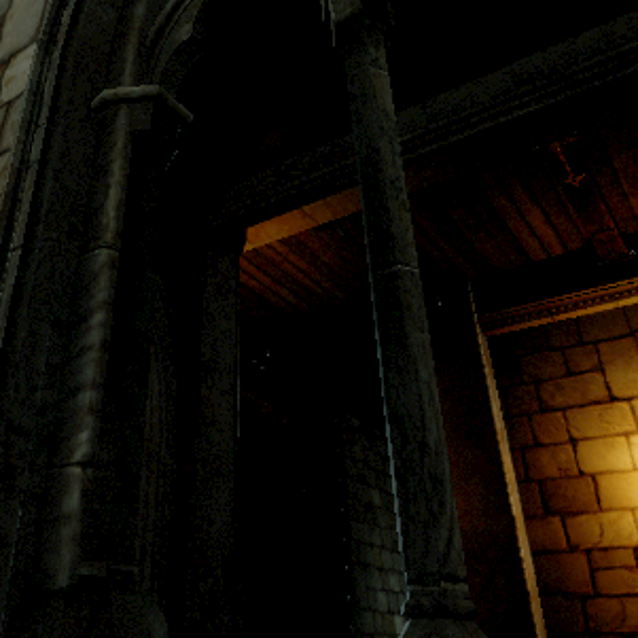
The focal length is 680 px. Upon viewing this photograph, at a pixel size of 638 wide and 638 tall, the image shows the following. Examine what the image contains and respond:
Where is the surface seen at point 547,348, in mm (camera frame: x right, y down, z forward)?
(2565, 275, 8590)

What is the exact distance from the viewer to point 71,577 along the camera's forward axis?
1888 millimetres

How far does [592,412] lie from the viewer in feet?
26.7

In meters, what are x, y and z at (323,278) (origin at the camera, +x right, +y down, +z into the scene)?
(0.00, -0.56, 8.84)

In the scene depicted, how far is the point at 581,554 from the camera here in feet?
25.4

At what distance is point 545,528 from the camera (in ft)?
26.1

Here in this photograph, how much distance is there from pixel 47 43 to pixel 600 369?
7.12 m

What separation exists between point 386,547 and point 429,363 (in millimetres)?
12689

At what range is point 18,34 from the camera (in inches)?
121

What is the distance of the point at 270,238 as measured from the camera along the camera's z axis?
6.91 m

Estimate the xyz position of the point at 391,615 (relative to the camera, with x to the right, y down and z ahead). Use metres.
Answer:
(1.11, 5.13, 13.10)

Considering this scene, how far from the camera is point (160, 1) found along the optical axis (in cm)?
294

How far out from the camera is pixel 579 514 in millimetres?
7868

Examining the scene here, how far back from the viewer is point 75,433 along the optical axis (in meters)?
2.05
